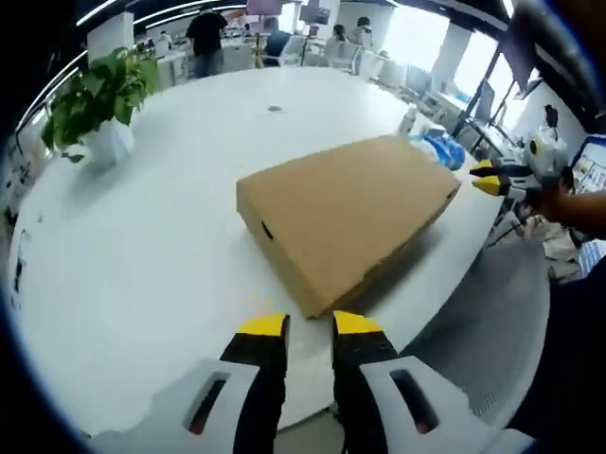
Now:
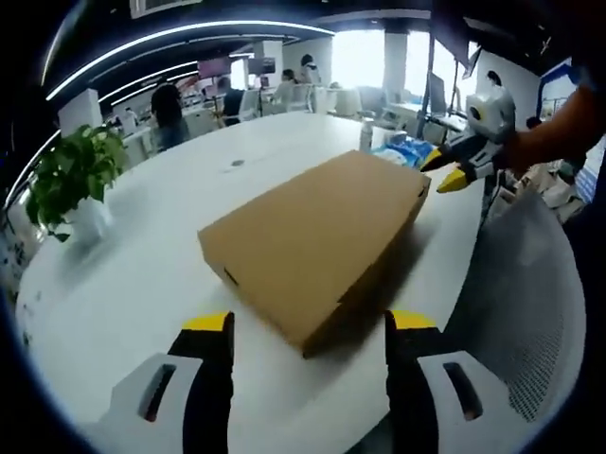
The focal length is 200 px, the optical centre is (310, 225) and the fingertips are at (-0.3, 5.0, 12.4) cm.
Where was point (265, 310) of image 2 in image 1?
[300, 271]
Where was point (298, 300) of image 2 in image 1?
[325, 272]
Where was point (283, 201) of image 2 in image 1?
[324, 172]
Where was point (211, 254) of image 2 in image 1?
[249, 206]
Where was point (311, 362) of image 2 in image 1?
[310, 324]
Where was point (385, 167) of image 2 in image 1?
[421, 165]
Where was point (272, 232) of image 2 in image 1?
[311, 200]
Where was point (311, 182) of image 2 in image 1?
[352, 158]
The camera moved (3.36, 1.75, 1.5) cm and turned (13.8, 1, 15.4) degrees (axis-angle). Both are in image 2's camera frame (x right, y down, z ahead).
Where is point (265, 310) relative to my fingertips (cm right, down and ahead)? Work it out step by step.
Same point in image 1: (300, 271)
Lens distortion: too large to triangulate
Estimated depth ~ 13.4 cm
Right of the camera ~ -3.3 cm
Down from the camera ~ 6.2 cm
From the fingertips = (right, down, depth) - fingertips = (-3.3, 6.2, 13.4) - (-0.3, 5.0, 12.4) = (-3.0, 1.2, 1.0) cm
If I closed now, would that point be between the fingertips? maybe
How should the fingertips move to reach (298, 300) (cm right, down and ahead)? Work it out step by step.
Same point in image 1: (325, 272)
Lens distortion: small
Corrected for the turn = (325, 272) rotated by (-13.8, -1, -15.4) degrees = (343, 320)
Disparity in x = 343 - 298 = 45 px
Pixels from centre = 343 - 310 = 33 px
Depth = (focal length * move right - pixels from centre * move ahead) / disparity = (200 * 3.36 - 33 * 1.5) / 45 = (672 - 49.5) / 45 = 622.5 / 45 = 13.8 cm
Right of the camera ~ -0.9 cm
Down from the camera ~ 5.5 cm
From the fingertips = (right, down, depth) - fingertips = (-0.9, 5.5, 13.8) - (-0.3, 5.0, 12.4) = (-0.6, 0.5, 1.4) cm
If I closed now, would that point be between the fingertips? maybe
